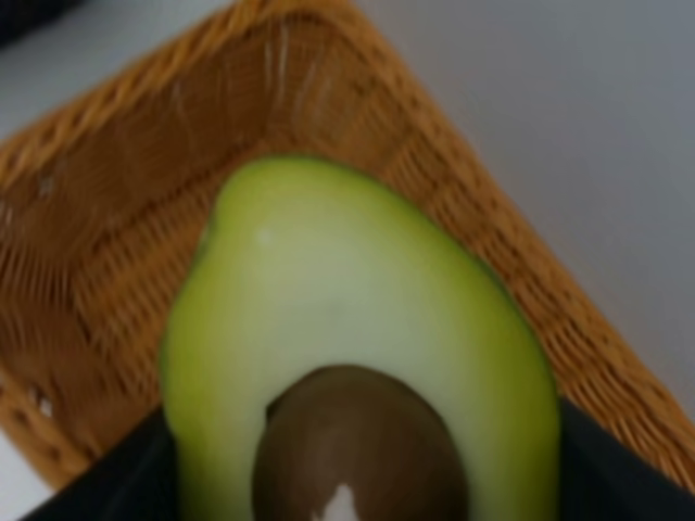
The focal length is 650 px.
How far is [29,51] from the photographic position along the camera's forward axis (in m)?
0.294

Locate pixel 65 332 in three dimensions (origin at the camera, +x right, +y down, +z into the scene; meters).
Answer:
(-0.107, 0.026, 0.251)

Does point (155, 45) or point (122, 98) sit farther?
point (155, 45)

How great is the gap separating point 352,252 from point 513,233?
187mm

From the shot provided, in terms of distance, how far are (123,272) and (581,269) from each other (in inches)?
7.54

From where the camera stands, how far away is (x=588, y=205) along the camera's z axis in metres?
0.253

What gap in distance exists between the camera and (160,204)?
0.287m

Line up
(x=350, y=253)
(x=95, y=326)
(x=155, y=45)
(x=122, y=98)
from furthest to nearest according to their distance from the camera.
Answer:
(x=155, y=45), (x=95, y=326), (x=122, y=98), (x=350, y=253)

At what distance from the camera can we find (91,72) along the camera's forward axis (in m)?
0.299

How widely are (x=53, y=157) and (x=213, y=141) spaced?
0.254 feet

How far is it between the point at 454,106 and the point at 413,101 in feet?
0.056

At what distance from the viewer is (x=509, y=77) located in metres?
0.244

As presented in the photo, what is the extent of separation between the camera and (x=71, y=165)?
23.7 centimetres

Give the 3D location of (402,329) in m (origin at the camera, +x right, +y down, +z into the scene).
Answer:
(0.007, 0.009, 0.089)

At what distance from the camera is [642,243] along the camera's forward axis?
0.812 ft

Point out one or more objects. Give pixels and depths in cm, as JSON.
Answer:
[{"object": "basket", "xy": [130, 195], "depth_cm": 27.4}]

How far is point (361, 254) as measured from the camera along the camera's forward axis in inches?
3.56
